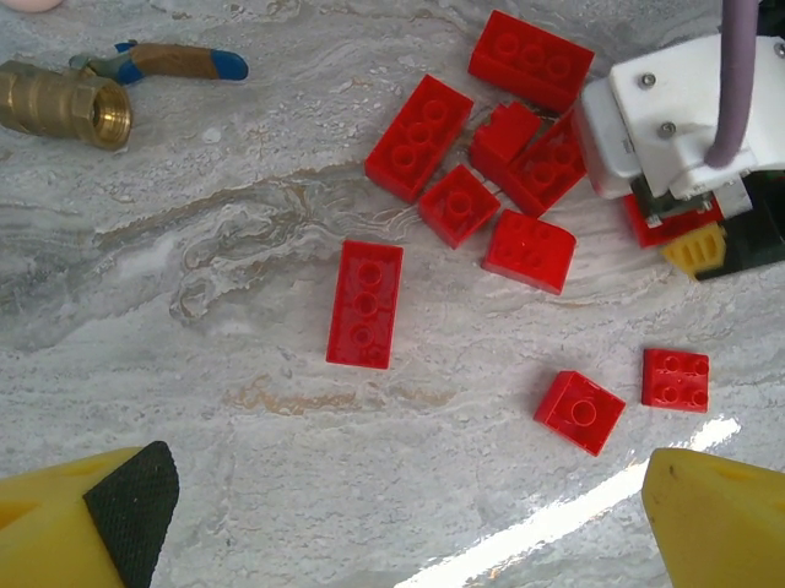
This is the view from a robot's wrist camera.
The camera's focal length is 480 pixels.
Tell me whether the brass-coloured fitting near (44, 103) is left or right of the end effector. left
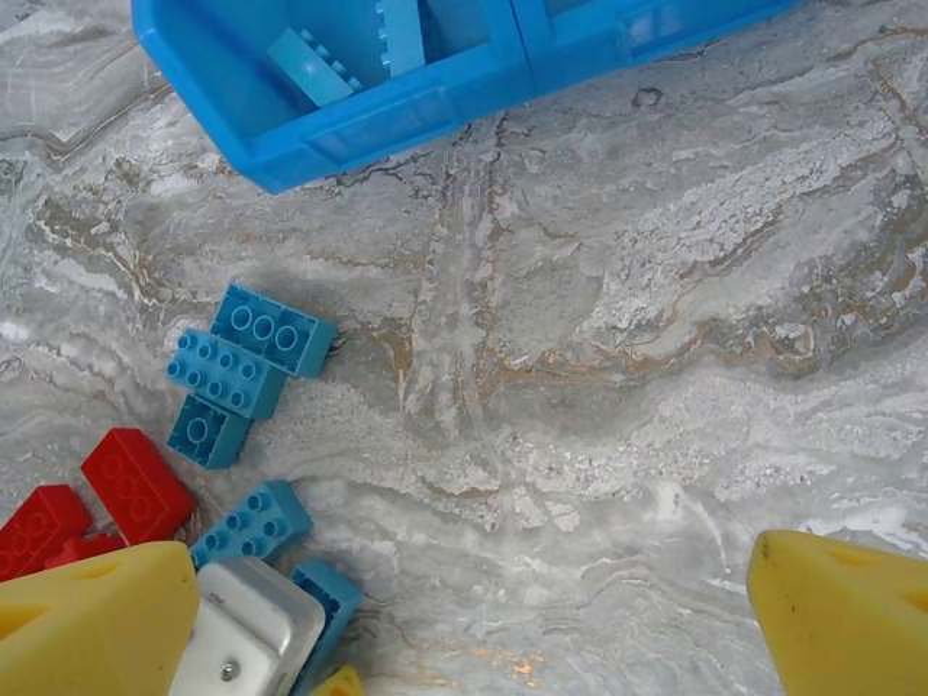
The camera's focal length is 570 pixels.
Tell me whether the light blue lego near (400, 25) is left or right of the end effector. left
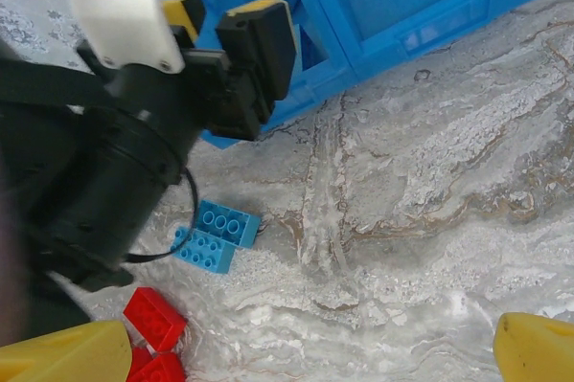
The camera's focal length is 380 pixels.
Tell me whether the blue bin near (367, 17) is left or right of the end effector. right
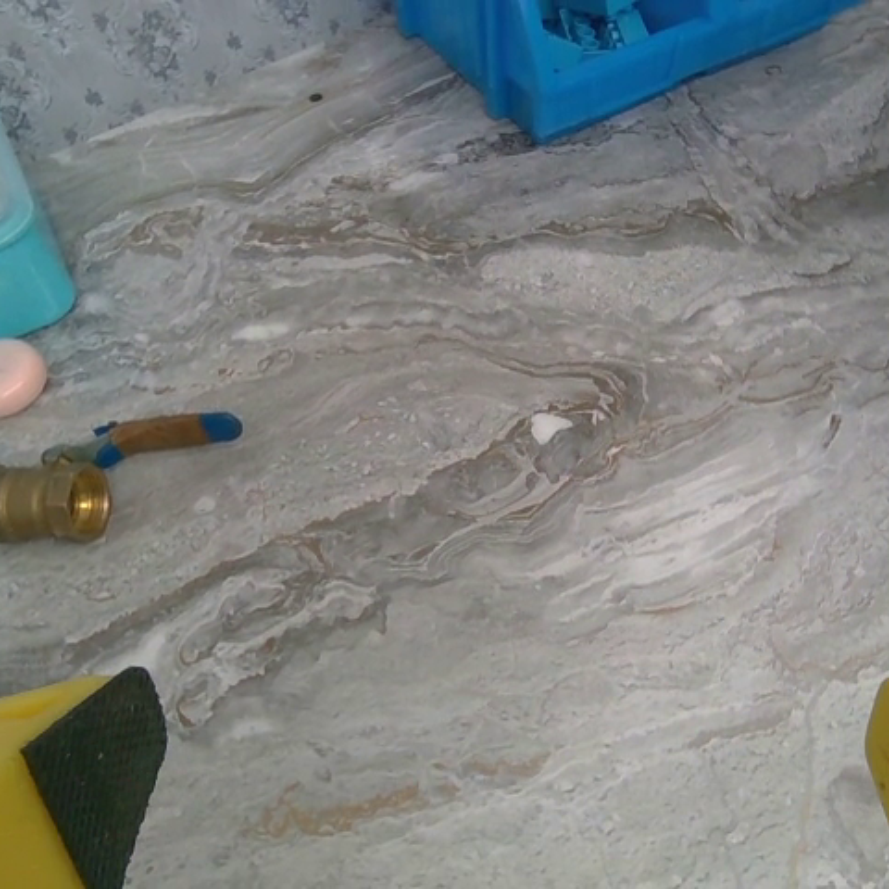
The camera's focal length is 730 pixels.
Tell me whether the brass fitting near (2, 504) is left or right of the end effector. left
